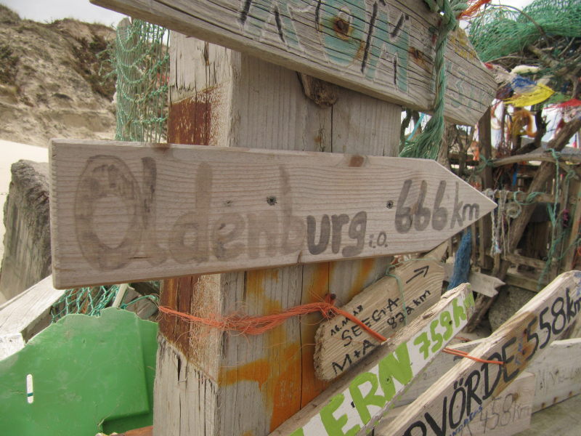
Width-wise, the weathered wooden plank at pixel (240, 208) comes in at 14.5 cm.
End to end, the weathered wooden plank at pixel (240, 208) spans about 55.4 cm.
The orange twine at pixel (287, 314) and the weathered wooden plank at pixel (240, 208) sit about 18.3 cm from each other.
